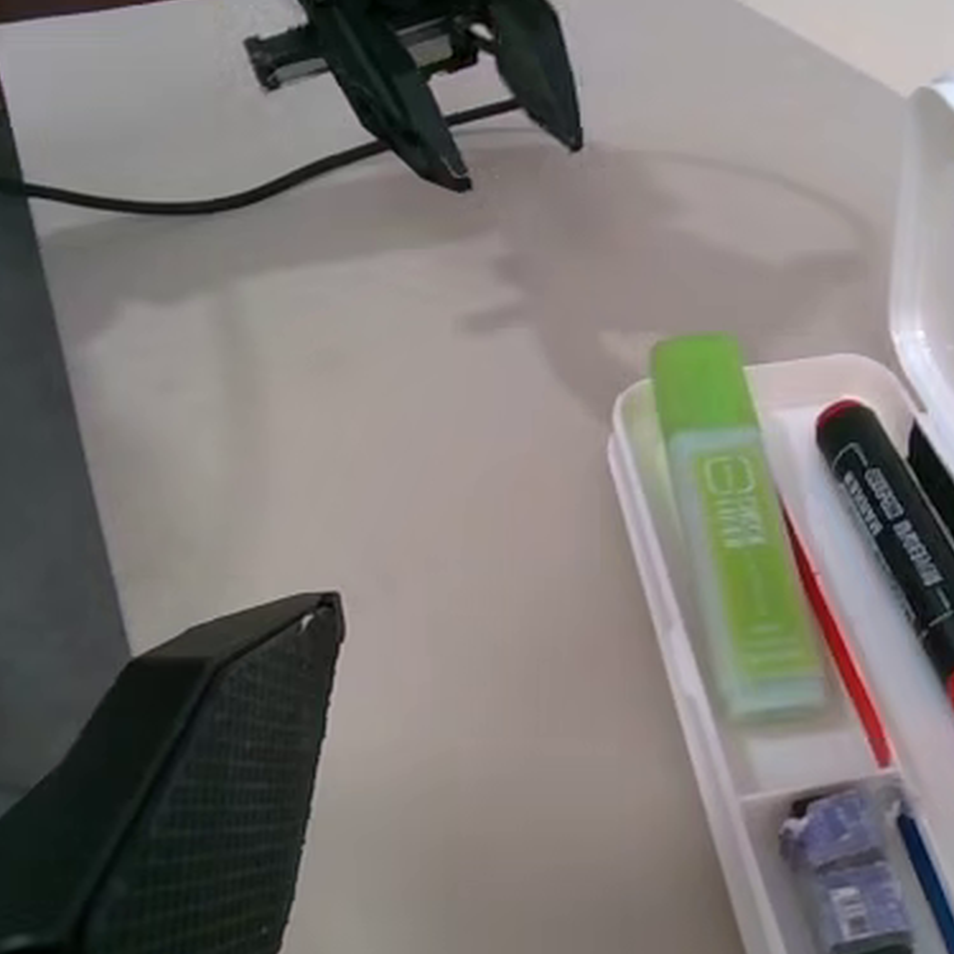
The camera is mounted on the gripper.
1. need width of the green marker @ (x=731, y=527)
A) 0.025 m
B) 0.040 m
A)
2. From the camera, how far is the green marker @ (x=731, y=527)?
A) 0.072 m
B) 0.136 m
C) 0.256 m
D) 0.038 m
C)
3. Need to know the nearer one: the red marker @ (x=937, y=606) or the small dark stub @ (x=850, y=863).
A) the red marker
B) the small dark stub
B)
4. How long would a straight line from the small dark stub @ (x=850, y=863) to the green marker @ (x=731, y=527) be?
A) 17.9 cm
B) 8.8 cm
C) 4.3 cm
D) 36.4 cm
B)
